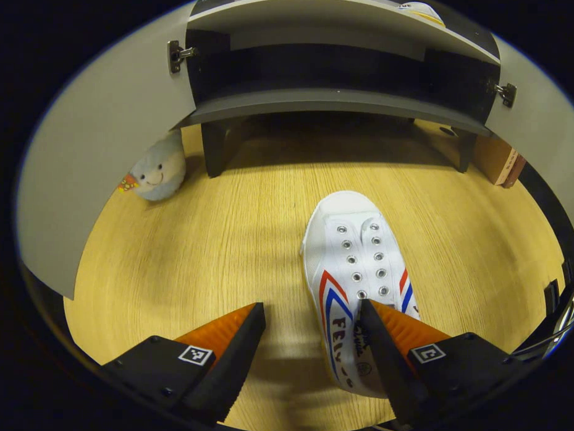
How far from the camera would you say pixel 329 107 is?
21.1 cm

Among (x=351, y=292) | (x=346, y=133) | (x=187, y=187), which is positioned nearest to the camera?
(x=351, y=292)

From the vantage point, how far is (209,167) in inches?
11.51

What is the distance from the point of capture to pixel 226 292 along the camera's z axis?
18.6 centimetres

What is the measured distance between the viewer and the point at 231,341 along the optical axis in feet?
0.301

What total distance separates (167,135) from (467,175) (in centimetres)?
55.1

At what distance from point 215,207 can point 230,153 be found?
0.148m

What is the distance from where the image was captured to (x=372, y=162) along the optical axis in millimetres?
305

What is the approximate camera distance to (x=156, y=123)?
0.175 meters

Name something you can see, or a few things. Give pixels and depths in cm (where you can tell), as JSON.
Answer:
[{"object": "brown box", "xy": [498, 161]}, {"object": "grey plush toy", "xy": [159, 170], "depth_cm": 23.9}, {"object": "white canvas shoe", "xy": [354, 266], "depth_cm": 15.2}]

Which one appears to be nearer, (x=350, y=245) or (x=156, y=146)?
(x=350, y=245)

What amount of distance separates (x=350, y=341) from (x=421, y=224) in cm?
19.4

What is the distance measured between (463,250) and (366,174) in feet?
0.651

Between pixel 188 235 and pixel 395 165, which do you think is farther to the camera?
pixel 395 165

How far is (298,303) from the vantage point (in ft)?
0.574

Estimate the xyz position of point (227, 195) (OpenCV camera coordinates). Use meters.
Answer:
(-0.086, -0.033, 0.276)

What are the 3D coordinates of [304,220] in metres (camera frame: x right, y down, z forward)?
(0.021, 0.007, 0.238)

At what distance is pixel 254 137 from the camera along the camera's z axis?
0.379m
